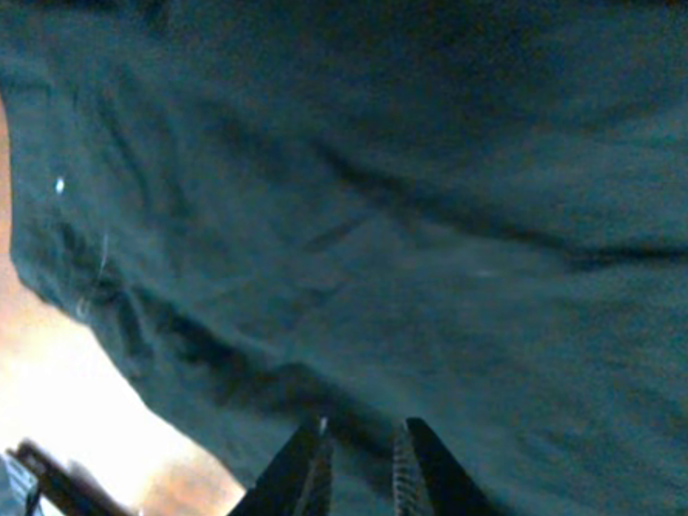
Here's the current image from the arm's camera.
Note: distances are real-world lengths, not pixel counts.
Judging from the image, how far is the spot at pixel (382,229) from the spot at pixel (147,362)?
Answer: I'd say 0.226 metres.
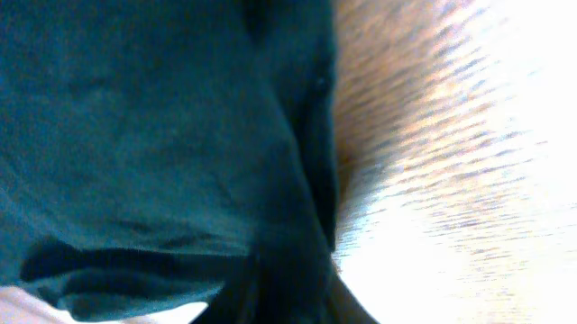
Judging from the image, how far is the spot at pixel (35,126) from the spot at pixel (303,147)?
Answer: I'd say 0.074 metres.
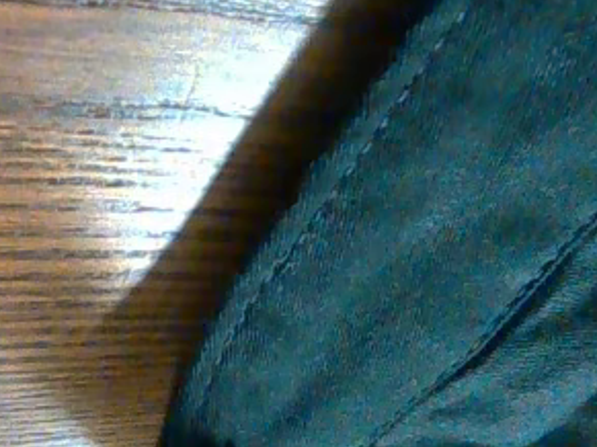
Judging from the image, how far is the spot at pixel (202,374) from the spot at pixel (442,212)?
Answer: I'd say 0.036 metres.
